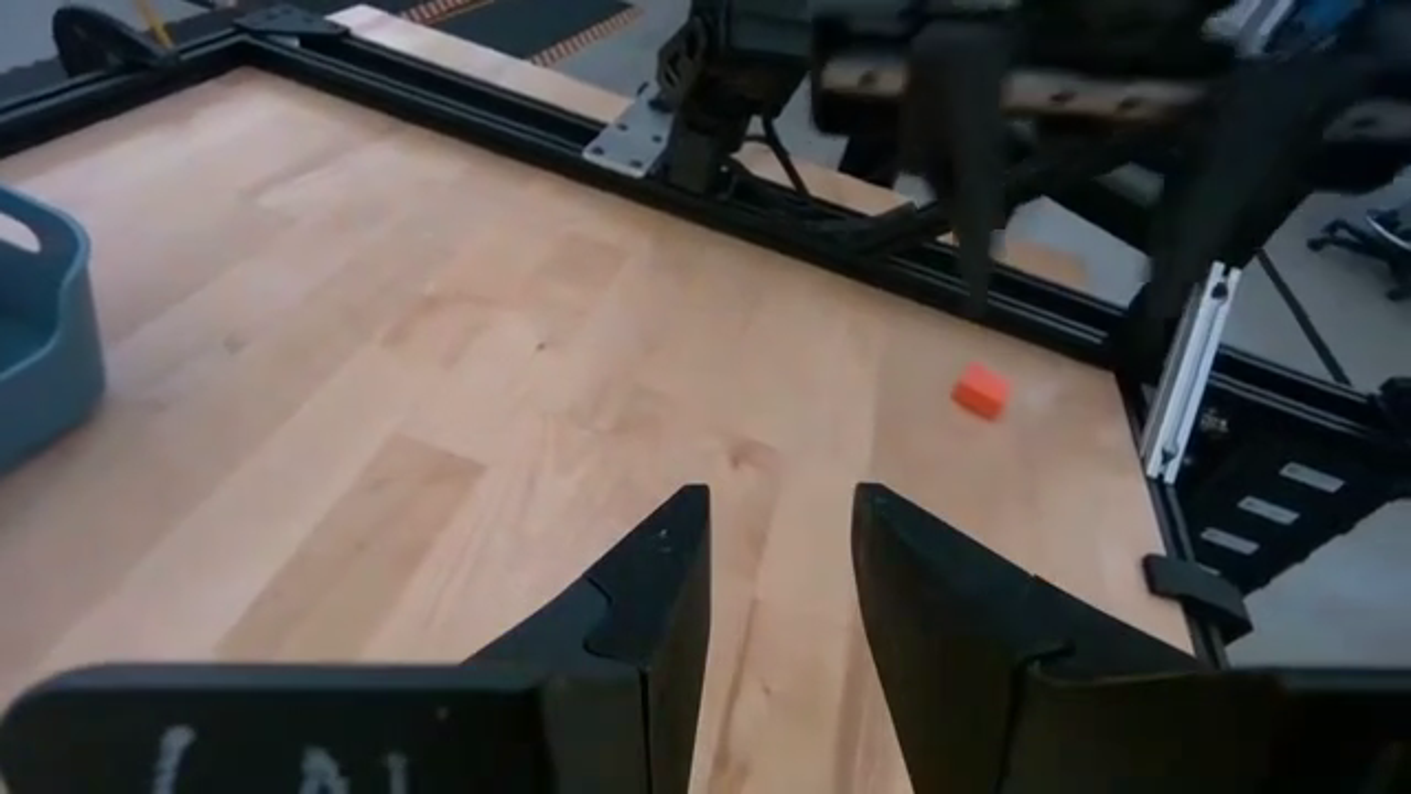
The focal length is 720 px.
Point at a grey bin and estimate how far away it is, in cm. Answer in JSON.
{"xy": [51, 342], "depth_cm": 26.8}
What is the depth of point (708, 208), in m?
0.543
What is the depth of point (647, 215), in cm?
54.4
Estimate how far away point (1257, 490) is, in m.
0.565
